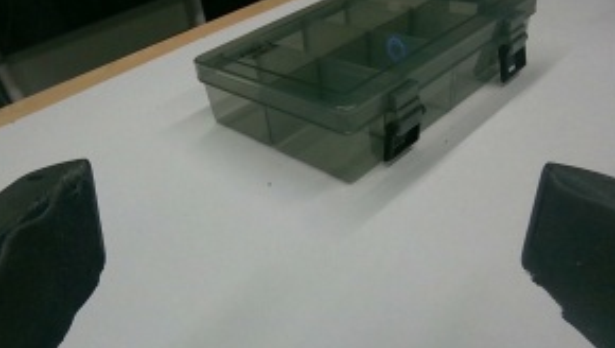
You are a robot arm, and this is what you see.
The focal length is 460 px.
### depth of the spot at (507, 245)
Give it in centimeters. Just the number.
20.4

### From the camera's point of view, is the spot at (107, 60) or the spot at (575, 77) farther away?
spot at (107, 60)

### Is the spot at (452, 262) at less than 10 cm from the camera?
No.

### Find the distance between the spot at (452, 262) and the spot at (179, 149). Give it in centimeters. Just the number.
18.6

